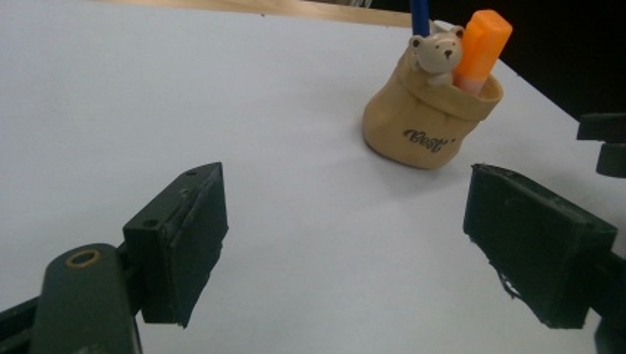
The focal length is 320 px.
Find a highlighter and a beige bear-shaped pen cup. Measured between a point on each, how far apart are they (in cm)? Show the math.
Highlighter: at (487, 30), depth ≈ 19.0 cm
Beige bear-shaped pen cup: at (422, 114), depth ≈ 23.0 cm
Difference in the image plane ≈ 5.0 cm
Depth difference = 23.0 - 19.0 = 4.0 cm
Distance = √(difference in the image plane² + depth difference²) = √(5.0² + 4.0²) = 6.4 cm
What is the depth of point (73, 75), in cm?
22.3
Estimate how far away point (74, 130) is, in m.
0.19
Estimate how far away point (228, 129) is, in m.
0.23
